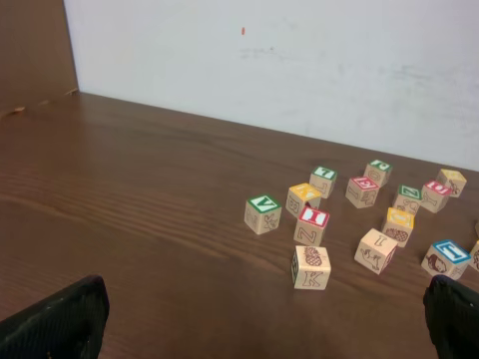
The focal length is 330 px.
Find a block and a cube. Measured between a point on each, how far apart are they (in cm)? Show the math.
Block: at (311, 260), depth ≈ 30.0 cm
Cube: at (377, 245), depth ≈ 32.9 cm
Offset in the image plane ≈ 7.2 cm
Depth offset = 32.9 - 30.0 = 2.9 cm
Total distance = √(offset in the image plane² + depth offset²) = √(7.2² + 2.9²) = 7.8 cm
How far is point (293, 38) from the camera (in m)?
0.548
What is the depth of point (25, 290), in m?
0.272
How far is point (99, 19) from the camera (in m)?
0.607
